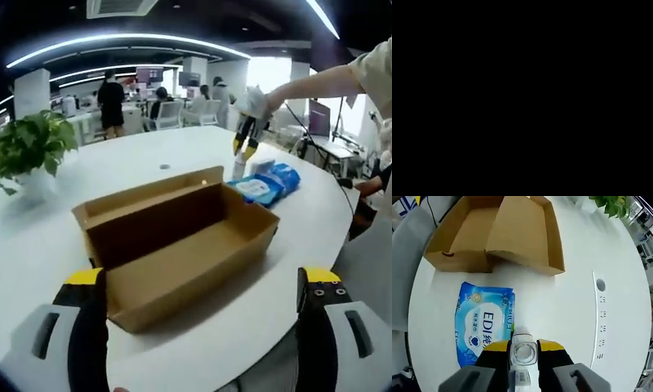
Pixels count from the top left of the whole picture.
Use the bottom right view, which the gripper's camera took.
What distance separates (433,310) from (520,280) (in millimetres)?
242

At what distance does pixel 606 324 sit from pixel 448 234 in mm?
523

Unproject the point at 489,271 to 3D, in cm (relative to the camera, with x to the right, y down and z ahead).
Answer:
(-7.5, -5.1, 22.7)

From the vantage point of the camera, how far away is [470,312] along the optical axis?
0.590 feet

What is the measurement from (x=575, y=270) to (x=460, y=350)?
33.5cm

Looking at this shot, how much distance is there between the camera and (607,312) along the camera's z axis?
242mm

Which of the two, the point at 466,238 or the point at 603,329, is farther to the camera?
the point at 466,238

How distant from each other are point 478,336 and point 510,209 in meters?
0.293

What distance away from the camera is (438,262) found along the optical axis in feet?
0.578

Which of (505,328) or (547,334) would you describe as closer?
(505,328)

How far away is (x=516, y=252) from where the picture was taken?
19.4cm

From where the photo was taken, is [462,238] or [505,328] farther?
[462,238]

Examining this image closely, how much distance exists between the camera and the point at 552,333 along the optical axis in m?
0.220

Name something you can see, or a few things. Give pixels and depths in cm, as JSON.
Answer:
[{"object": "wipes pack", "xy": [482, 323], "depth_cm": 17.7}, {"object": "worktop", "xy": [579, 301], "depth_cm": 24.2}, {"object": "small bottle", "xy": [523, 356], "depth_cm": 9.8}]

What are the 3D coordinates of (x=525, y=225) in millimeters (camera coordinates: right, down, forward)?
(6, -168, 223)

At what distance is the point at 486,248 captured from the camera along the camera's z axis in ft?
0.507

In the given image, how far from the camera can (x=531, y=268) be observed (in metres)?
0.251

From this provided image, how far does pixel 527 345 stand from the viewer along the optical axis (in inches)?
4.08
